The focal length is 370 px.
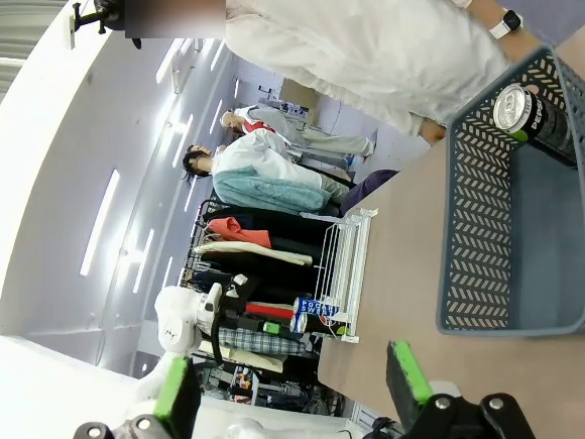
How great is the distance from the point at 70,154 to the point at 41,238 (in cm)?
64.6

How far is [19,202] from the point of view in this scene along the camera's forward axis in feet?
6.094

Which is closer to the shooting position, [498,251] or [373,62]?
[498,251]

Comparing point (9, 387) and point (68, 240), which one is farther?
point (68, 240)

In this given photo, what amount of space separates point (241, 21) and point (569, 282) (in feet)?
2.258

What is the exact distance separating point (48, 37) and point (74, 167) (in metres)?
1.011

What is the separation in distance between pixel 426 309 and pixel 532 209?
0.297 meters

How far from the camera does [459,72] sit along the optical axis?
622 mm

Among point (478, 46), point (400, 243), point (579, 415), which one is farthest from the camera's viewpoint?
point (400, 243)

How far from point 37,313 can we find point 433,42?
2936mm

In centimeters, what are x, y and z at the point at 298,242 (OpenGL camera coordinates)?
(2.7, -11.4, -180.1)

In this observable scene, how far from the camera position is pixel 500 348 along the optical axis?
43.0cm

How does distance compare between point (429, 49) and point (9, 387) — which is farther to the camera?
point (9, 387)

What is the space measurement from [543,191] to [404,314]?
15.80 inches

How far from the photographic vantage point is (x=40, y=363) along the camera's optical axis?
1.205 meters

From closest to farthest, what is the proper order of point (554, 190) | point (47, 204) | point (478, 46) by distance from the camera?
point (554, 190)
point (478, 46)
point (47, 204)

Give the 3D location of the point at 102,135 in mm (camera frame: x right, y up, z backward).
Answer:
(-1583, 704, -2710)

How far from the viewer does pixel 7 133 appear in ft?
5.471

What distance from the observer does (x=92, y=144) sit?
260.4 cm

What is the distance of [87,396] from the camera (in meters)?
1.175

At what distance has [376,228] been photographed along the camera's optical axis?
1.025 meters

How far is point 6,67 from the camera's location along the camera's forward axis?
6.042 feet

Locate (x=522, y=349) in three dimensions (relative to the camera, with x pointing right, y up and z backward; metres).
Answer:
(0.300, -0.168, -0.388)
